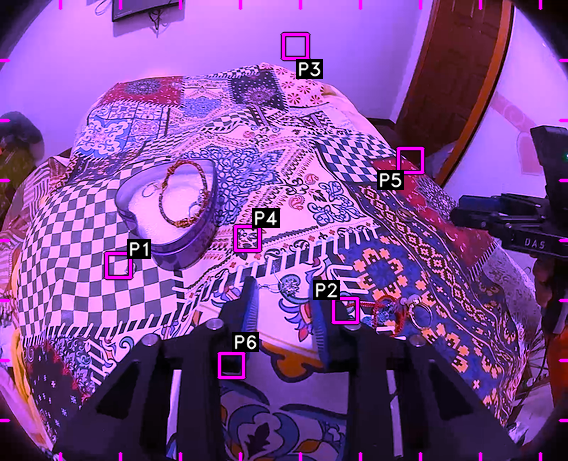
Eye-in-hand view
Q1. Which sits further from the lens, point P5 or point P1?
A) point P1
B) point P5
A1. B

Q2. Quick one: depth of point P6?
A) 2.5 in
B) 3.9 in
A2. A

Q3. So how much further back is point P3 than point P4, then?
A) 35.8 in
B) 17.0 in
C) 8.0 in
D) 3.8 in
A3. A

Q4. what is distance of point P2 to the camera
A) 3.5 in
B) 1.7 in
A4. A

